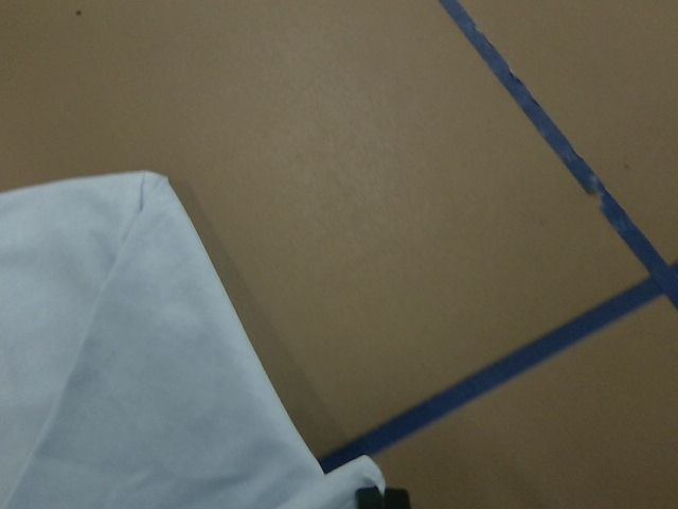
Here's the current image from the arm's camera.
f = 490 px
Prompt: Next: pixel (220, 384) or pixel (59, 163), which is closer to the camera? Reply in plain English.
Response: Going with pixel (220, 384).

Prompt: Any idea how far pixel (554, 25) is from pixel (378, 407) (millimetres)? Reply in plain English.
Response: approx 244 mm

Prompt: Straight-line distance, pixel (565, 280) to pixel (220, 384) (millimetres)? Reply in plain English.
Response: Straight line: 172 mm.

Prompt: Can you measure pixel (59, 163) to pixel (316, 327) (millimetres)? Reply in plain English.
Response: Somewhere around 183 mm.

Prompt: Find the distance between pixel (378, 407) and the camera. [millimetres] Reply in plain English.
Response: Roughly 224 mm from the viewpoint.

